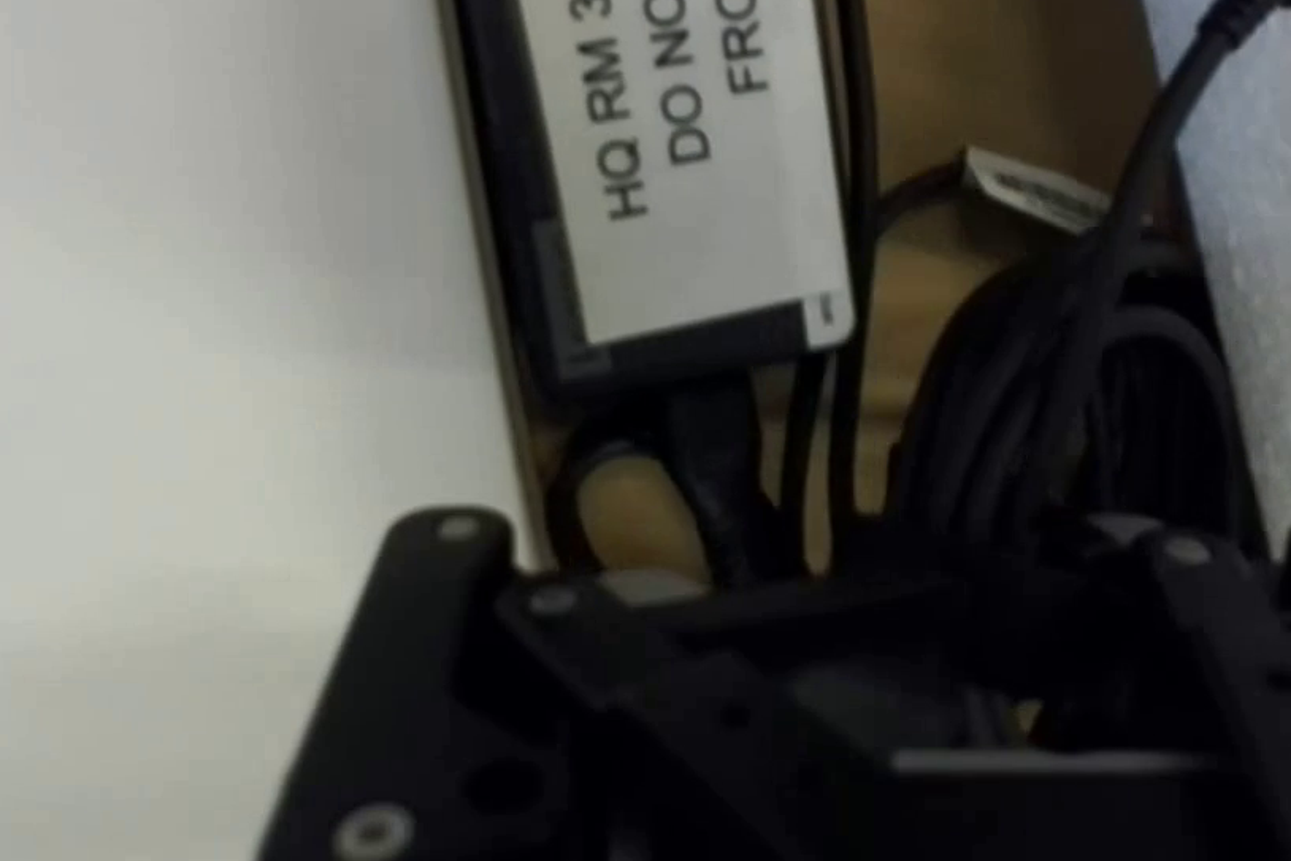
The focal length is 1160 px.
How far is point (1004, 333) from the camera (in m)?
0.17
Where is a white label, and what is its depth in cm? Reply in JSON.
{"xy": [728, 173], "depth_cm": 18.3}
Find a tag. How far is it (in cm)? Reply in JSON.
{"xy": [1031, 189], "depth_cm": 20.1}
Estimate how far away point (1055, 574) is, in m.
0.15
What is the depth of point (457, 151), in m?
0.19
